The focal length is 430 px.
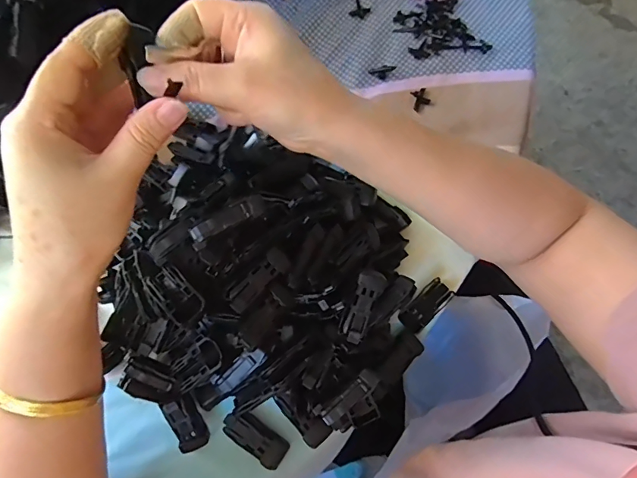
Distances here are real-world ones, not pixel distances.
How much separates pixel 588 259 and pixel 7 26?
1.502ft

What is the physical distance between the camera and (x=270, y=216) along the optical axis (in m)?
0.270

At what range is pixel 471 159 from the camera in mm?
283

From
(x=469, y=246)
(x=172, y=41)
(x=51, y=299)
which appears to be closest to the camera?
(x=51, y=299)

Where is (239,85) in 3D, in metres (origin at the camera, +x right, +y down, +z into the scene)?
(-0.040, -0.078, 0.218)

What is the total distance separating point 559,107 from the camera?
1.355m

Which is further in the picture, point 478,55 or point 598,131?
point 598,131

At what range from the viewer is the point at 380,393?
12.05 inches

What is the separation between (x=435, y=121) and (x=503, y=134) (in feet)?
0.208

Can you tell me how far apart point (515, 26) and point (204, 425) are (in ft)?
1.571

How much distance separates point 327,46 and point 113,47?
27.3 cm

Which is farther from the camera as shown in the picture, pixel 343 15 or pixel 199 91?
pixel 343 15

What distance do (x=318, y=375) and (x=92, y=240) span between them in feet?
0.526

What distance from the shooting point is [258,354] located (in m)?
0.267

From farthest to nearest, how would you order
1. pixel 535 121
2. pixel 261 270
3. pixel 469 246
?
1. pixel 535 121
2. pixel 469 246
3. pixel 261 270

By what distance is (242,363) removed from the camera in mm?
269

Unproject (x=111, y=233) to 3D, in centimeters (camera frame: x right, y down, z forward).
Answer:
(-10.0, -0.3, 20.7)

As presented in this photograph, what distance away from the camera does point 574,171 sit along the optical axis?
1.277m

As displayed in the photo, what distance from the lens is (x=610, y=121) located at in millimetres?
1358

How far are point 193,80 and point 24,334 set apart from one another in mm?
146

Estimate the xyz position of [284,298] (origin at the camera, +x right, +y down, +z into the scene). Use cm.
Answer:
(-2.1, 3.8, 27.2)

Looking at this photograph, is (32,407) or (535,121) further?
(535,121)

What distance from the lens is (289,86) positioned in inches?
8.70
